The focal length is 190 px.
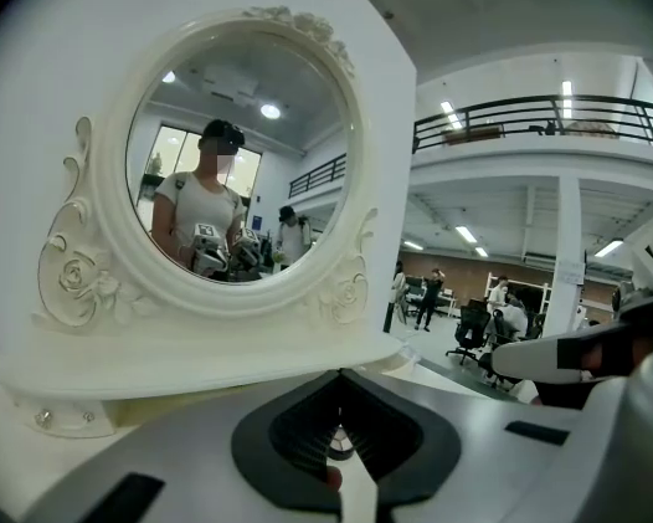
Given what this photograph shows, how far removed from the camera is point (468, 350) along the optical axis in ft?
8.23

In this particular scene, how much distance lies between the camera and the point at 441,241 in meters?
4.25

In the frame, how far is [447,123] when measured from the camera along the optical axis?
2.27 m

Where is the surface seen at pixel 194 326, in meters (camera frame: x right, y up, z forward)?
(-0.219, -0.102, 0.266)

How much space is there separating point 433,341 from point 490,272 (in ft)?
7.98

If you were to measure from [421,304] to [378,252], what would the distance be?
4.57m

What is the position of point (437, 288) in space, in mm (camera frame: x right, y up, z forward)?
(2744, -652, 4156)

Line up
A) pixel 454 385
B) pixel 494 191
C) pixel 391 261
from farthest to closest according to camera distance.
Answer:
pixel 494 191
pixel 391 261
pixel 454 385

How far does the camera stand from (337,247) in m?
0.40

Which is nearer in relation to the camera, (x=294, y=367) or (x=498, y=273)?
(x=294, y=367)

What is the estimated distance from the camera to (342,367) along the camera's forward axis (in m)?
0.29

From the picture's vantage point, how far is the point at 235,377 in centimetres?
20.7

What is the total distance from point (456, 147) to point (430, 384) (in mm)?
2798

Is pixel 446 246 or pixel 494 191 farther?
pixel 446 246

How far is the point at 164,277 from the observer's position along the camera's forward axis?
22.8cm

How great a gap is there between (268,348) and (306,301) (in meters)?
0.12

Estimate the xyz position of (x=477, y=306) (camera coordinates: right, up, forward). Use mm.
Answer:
(2463, -703, 2479)

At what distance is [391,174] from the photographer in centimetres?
54.5

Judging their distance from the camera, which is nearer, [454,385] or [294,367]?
[294,367]

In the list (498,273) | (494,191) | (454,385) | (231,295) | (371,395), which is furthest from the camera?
(498,273)

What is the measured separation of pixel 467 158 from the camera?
1.86 m

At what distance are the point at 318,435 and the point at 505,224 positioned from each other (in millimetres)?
4771

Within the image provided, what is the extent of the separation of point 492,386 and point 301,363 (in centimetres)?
293.5
